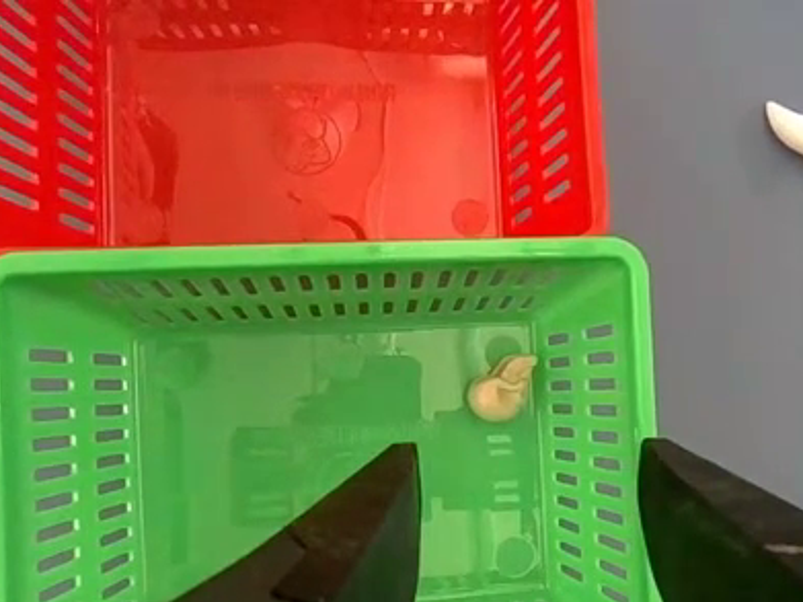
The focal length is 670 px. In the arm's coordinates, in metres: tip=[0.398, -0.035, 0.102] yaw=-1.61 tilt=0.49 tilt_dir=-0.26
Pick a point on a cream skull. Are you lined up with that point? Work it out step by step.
Cream skull: pixel (500, 387)
Spot straight below the gripper: (458, 468)
Offset right in the image ≈ 0.011 m
Offset up in the image ≈ 0.024 m
Image right, in the arm's axes = (cos(yaw), sin(yaw)) = (cos(-1.61), sin(-1.61)) = (-0.039, -0.999)
Image up, in the arm's axes = (-sin(yaw), cos(yaw)) = (0.999, -0.039)
Move = offset right × image right + offset up × image up = 0.011 × (-0.039, -0.999) + 0.024 × (0.999, -0.039) = (0.024, -0.012) m
Goal = tip + move = (0.398, -0.035) + (0.024, -0.012) = (0.422, -0.047) m
Length of the move = √(0.024² + (-0.012)²) = 0.027 m
Lined up (within 0.02 m)? 0.027 ≥ 0.02, so no
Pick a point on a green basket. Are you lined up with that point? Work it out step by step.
Green basket: pixel (313, 473)
Spot straight below the gripper: (458, 468)
Offset right in the image ≈ -0.045 m
Offset up in the image ≈ -0.002 m
Image right, in the arm's axes = (cos(yaw), sin(yaw)) = (cos(-1.61), sin(-1.61)) = (-0.039, -0.999)
Image up, in the arm's axes = (-sin(yaw), cos(yaw)) = (0.999, -0.039)
Move = offset right × image right + offset up × image up = -0.045 × (-0.039, -0.999) + (-0.002) × (0.999, -0.039) = (0.000, 0.045) m
Goal = tip + move = (0.398, -0.035) + (0.000, 0.045) = (0.398, 0.010) m
Length of the move = √(0.000² + 0.045²) = 0.045 m
Lined up (within 0.02 m)? 0.045 ≥ 0.02, so no
